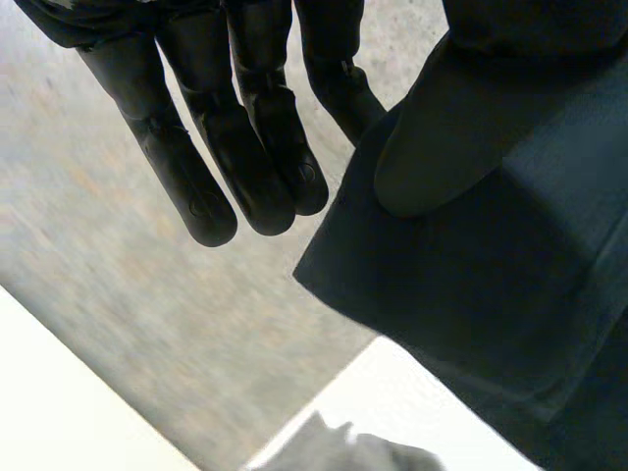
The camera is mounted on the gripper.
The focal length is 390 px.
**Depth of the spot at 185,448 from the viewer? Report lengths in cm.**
72.1 cm

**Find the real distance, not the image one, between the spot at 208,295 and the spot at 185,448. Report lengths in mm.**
294 mm

